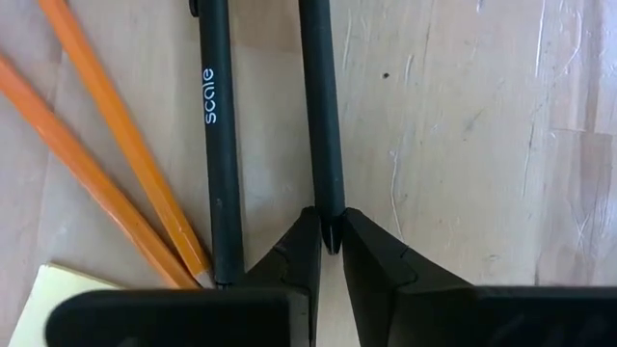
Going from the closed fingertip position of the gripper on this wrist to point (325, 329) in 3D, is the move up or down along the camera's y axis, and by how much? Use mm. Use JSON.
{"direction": "down", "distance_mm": 32}

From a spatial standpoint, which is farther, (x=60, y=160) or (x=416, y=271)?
(x=60, y=160)

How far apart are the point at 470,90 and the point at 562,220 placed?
0.172 ft

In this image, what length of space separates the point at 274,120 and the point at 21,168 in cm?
8.2

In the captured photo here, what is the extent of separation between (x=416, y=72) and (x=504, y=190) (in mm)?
48

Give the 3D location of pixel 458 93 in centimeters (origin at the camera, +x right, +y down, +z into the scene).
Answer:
(4.9, -2.6, 10.2)

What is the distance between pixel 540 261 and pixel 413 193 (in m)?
0.048

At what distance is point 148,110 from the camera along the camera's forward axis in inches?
3.94

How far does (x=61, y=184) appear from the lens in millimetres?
100

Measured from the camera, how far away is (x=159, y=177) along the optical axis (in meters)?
0.099

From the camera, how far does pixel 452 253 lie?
4.00 inches

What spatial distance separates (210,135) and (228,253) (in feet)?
0.115

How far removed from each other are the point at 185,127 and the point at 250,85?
25 millimetres

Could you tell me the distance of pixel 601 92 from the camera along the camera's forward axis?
4.03 inches

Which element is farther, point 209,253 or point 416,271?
point 209,253

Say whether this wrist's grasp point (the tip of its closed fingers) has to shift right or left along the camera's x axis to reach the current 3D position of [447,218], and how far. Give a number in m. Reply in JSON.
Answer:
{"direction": "right", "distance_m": 0.035}

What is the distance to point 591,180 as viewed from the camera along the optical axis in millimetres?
102

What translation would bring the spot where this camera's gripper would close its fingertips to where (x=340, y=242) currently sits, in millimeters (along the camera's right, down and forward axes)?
(0, 3, -10)

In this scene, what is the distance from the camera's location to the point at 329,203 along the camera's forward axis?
95 millimetres

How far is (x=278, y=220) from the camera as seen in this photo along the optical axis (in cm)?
10.1

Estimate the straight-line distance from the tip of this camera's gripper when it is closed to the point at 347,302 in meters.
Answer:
0.025

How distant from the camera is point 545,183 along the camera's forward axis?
4.02 inches

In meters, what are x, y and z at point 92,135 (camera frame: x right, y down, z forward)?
(-0.069, -0.012, 0.100)

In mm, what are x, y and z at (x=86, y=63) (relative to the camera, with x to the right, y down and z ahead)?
(-69, -34, 97)
